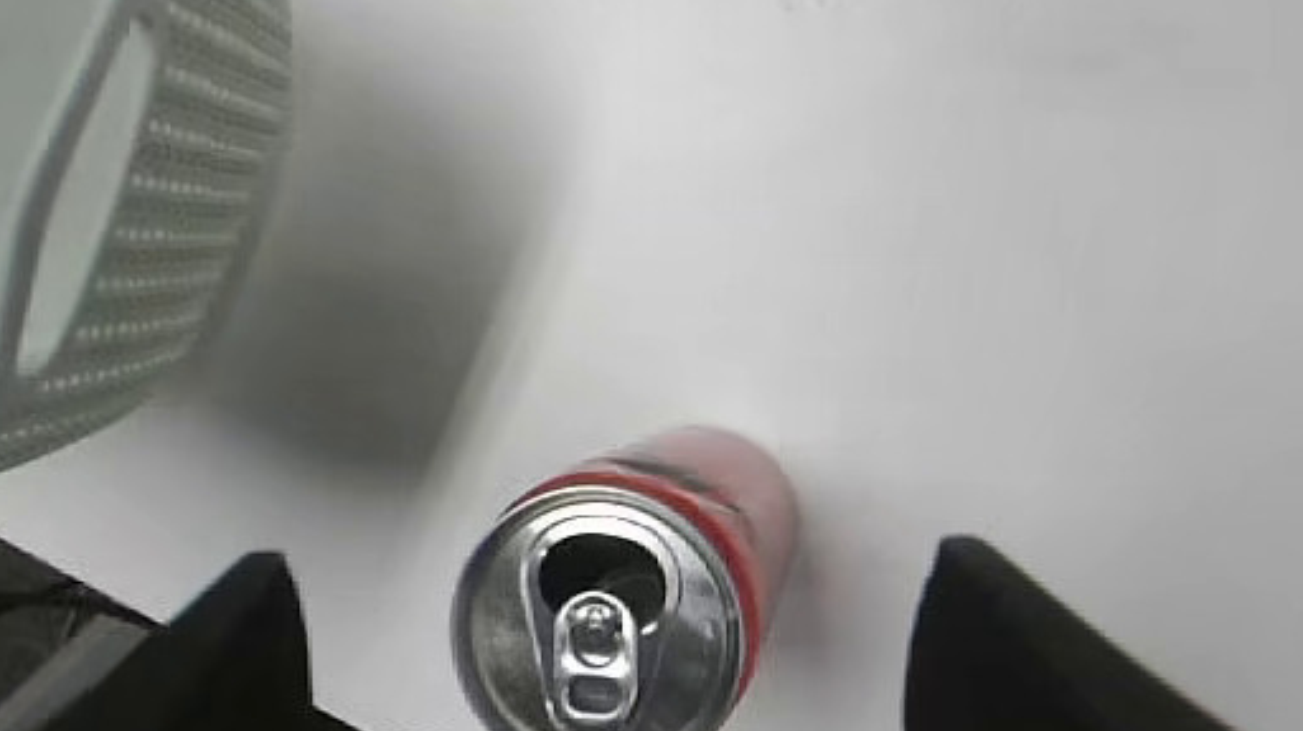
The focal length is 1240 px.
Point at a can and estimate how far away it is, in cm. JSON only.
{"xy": [613, 605], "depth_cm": 23.1}
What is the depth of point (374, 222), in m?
0.39
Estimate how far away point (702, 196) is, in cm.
36.7
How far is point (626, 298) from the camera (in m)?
0.37
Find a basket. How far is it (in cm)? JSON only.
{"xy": [49, 26], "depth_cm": 35.5}
